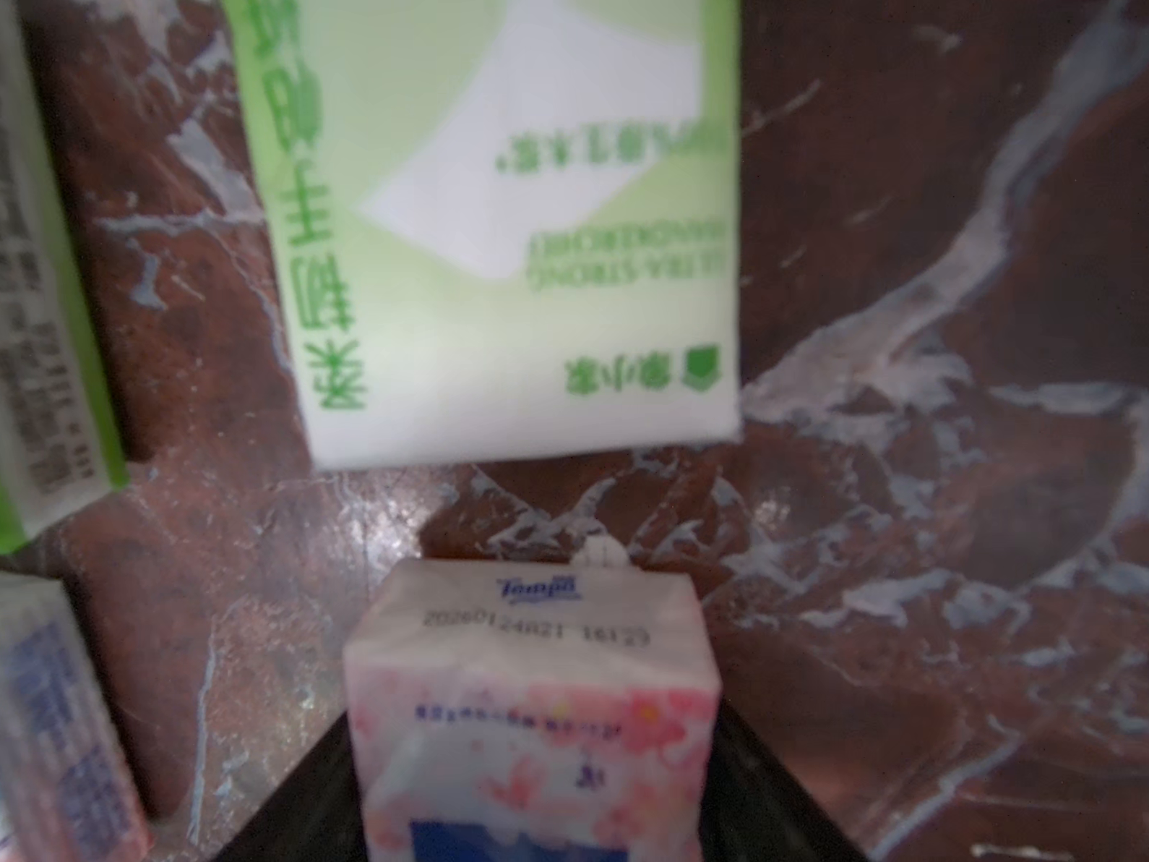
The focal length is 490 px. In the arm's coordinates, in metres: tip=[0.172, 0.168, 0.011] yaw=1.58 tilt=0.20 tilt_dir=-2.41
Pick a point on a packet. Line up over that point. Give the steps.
Packet: at (535, 714)
Where the gripper would land: (539, 714)
Offset right in the picture ≈ 0.002 m
Offset up in the picture ≈ 0.023 m
Picture right, in the arm's axes = (cos(yaw), sin(yaw)) = (cos(1.58), sin(1.58)) = (-0.009, 1.000)
Picture up, in the arm's axes = (-sin(yaw), cos(yaw)) = (-1.000, -0.009)
Move = offset right × picture right + offset up × picture up = 0.002 × (-0.009, 1.000) + 0.023 × (-1.000, -0.009) = (-0.023, 0.002) m
New position = tip + move = (0.172, 0.168) + (-0.023, 0.002) = (0.149, 0.170) m
Distance to move = √((-0.023)² + 0.002²) = 0.023 m
Lined up to begin with (within 0.02 m)? 0.023 ≥ 0.02, so no
